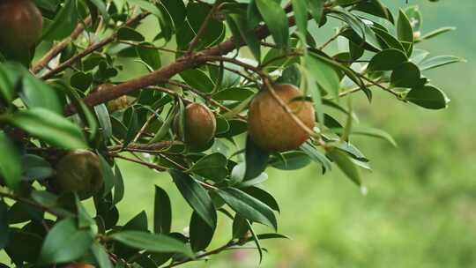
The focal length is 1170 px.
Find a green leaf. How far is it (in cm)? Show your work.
Location: (152, 242)
Endpoints: (110, 235), (192, 252)
Apparent size = √((192 − 110)² + (252 − 235)²) = 84 px
Physical size ≈ 5.1 cm
Distance = focal length × physical size ÷ apparent size = 1170 × 5.1 ÷ 84 = 71.0 cm
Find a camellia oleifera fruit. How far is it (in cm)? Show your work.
Location: (278, 120)
Endpoints: (257, 145), (301, 93)
Apparent size = √((301 − 257)² + (145 − 93)²) = 68 px
Physical size ≈ 4.1 cm
Distance = focal length × physical size ÷ apparent size = 1170 × 4.1 ÷ 68 = 70.5 cm
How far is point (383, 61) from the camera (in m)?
0.830
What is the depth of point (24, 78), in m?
0.658
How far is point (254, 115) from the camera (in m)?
0.710
